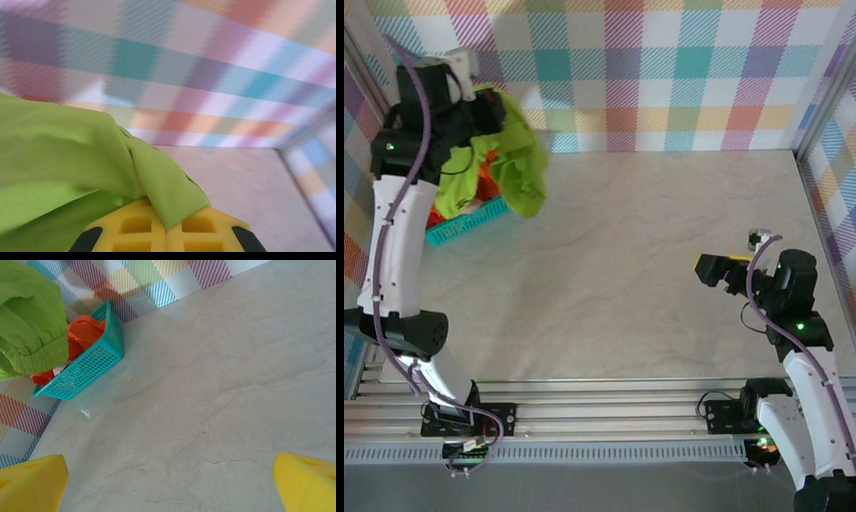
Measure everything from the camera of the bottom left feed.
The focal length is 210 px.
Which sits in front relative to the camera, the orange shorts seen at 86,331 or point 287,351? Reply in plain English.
Point 287,351 is nearer the lens.
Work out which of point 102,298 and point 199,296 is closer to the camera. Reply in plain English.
Going with point 199,296.
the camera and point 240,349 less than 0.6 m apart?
yep
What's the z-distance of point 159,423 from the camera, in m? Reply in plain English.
Around 0.408 m.
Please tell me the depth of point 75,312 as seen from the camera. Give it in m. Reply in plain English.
It's roughly 0.835 m from the lens.
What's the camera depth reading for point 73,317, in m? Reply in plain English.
It's roughly 0.861 m from the lens.
